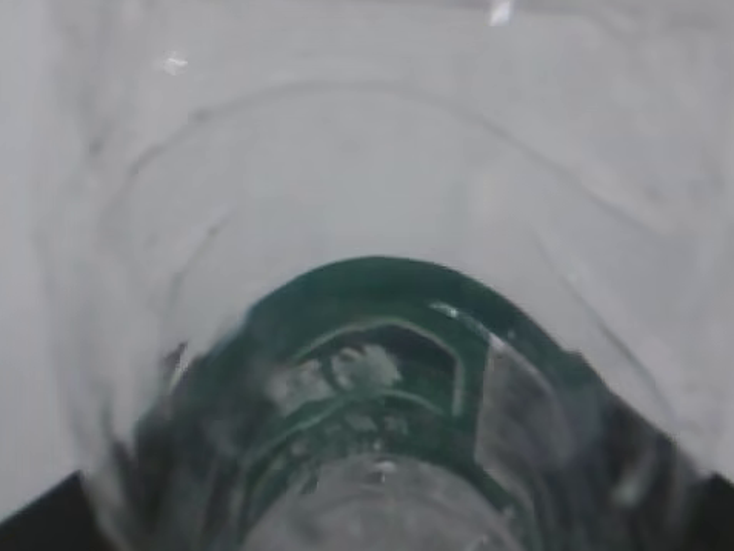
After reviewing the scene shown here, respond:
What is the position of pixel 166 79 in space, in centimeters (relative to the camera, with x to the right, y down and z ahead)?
(-8.5, -8.3, 31.8)

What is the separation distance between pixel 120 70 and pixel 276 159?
0.098 meters

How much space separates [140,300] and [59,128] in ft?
0.344

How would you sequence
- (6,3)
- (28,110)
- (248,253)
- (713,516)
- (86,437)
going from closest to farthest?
(713,516) → (86,437) → (248,253) → (28,110) → (6,3)

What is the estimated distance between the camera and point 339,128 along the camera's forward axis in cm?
29.2

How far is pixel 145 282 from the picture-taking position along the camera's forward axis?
22.4 centimetres

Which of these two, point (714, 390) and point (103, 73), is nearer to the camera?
point (714, 390)

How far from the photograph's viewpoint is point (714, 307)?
0.697 ft

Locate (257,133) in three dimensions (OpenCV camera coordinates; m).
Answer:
(-0.042, -0.055, 0.287)

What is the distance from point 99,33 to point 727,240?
0.919ft

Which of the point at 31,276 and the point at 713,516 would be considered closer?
the point at 713,516

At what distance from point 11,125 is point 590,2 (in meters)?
0.274

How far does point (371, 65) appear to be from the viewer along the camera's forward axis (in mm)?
327

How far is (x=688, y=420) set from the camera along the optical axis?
184mm

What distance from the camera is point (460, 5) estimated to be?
0.377 metres

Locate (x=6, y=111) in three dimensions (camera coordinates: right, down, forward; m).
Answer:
(-0.137, -0.063, 0.291)

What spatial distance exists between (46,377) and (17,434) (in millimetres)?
17

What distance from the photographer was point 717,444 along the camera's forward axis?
174mm

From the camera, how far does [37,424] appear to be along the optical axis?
184 mm

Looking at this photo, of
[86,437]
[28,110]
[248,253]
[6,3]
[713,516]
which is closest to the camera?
[713,516]

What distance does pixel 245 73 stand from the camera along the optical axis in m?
0.320

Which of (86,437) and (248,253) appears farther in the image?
(248,253)

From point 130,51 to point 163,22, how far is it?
32mm
